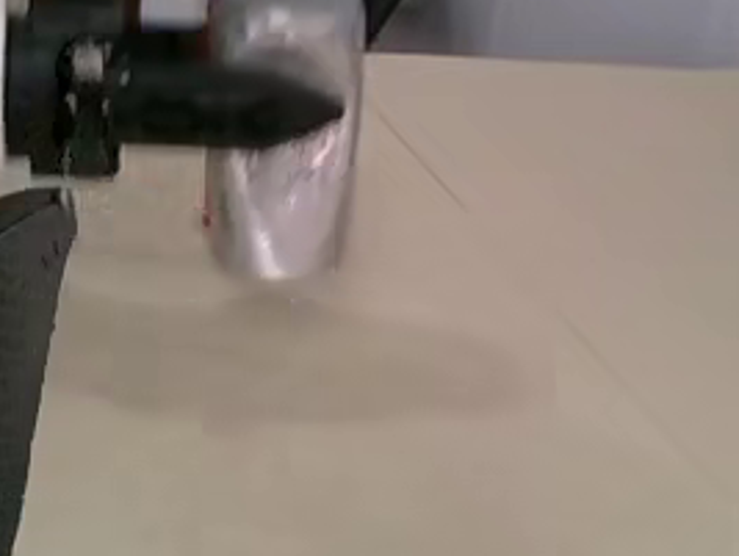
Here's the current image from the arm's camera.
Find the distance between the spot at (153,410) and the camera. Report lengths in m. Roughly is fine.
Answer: 0.36 m
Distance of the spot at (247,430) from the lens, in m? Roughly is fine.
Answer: 0.36 m
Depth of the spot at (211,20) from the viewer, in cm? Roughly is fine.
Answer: 35 cm
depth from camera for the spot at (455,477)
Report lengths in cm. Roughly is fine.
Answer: 36 cm
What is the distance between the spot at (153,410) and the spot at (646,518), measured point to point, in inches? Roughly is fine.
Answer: 6 in
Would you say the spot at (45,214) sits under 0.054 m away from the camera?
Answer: no
